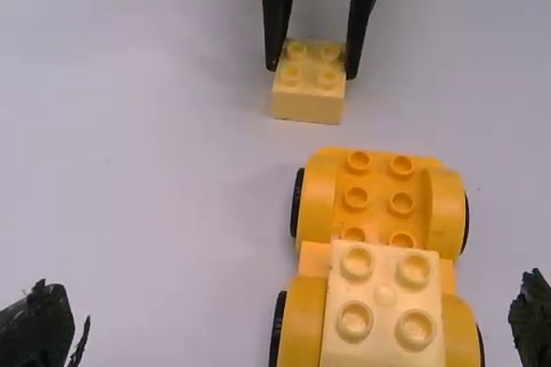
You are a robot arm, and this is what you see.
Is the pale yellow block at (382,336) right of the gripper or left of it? Right, no doubt.
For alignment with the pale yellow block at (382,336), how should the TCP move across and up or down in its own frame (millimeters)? Move the gripper 26mm right and 24mm down.
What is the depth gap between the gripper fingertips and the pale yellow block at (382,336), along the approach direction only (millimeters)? Estimated 14mm.
